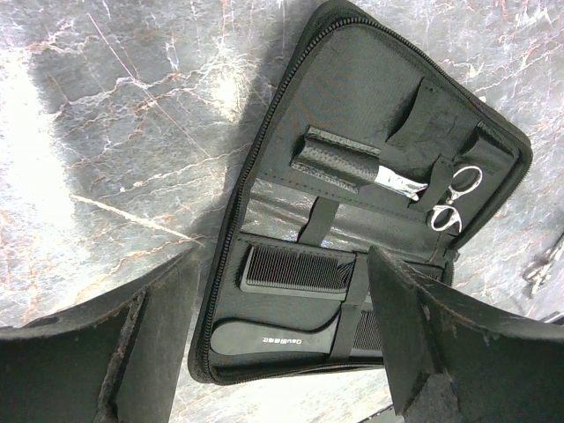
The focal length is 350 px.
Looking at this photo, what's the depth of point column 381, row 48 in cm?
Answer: 17.1 centimeters
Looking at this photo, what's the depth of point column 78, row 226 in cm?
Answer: 15.9 centimeters
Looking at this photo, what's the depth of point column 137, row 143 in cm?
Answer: 15.4 centimeters
